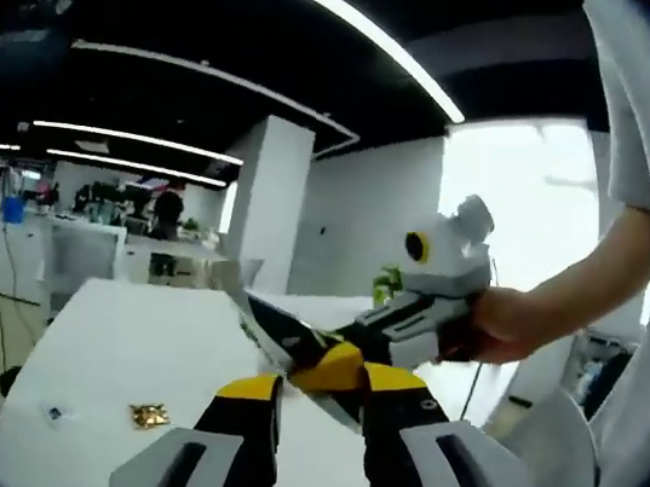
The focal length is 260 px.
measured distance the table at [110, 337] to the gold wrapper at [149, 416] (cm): 30.3
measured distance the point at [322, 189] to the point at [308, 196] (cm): 34.5
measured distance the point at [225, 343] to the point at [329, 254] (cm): 308.0
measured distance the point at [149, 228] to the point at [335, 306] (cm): 350.4
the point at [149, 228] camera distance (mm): 3360
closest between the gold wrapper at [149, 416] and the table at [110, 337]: gold wrapper
